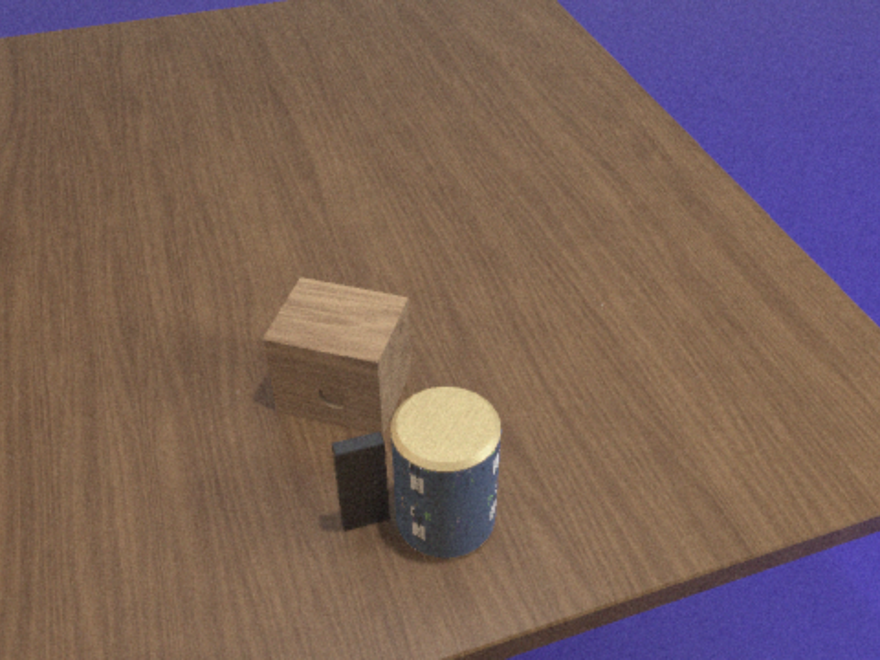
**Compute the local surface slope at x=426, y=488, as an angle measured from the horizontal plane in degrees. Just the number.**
90

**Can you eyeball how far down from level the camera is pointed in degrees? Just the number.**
44

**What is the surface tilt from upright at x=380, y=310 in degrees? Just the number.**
90

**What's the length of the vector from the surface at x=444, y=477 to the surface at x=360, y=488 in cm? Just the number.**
8.5

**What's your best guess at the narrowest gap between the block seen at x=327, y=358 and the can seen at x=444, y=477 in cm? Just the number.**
5.9

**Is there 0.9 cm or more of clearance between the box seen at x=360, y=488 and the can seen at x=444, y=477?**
no

